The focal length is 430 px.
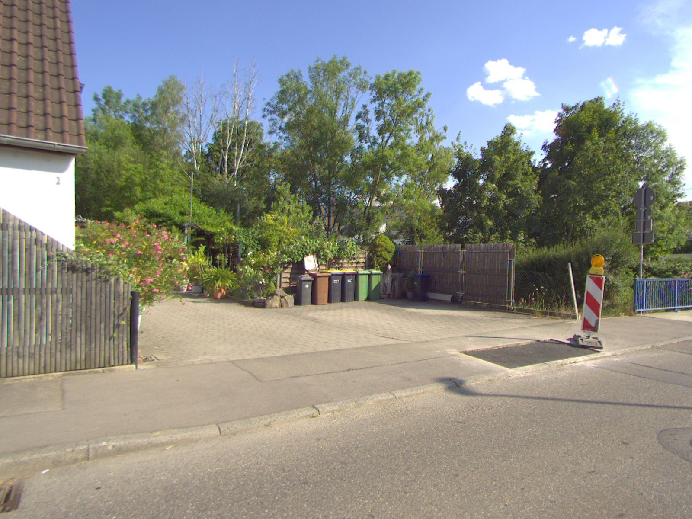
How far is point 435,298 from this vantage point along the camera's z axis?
14.8 m

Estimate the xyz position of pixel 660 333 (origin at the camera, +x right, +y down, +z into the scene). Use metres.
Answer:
(6.96, 1.57, 9.36)

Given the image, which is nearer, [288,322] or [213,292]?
[288,322]

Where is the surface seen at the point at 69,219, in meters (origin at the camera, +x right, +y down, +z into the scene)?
(-4.25, -0.60, 6.58)

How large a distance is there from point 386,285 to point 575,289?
6.30 meters

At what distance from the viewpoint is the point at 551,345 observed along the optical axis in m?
7.80

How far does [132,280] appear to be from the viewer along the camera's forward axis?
6727mm

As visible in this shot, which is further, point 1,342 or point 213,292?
point 213,292

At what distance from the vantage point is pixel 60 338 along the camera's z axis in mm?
5011

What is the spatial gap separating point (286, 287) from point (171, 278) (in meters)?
6.43

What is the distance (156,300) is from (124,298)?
1953 mm

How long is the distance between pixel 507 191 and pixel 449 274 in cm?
974

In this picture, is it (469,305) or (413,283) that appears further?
(413,283)

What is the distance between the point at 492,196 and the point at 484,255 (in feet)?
27.2

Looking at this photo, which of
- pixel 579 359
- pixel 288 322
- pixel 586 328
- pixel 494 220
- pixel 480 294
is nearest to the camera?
pixel 579 359

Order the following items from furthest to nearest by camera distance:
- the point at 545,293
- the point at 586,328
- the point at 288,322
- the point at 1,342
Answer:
the point at 545,293 → the point at 288,322 → the point at 586,328 → the point at 1,342

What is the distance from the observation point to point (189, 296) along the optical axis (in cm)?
1515

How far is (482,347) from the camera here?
7.42 meters

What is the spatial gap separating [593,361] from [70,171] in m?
8.73

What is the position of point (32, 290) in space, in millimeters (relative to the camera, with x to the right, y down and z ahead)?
(-3531, 340, 4809)

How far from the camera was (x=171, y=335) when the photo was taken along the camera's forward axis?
8.53 metres

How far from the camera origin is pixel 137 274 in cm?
729

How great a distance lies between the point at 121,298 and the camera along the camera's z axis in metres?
5.29
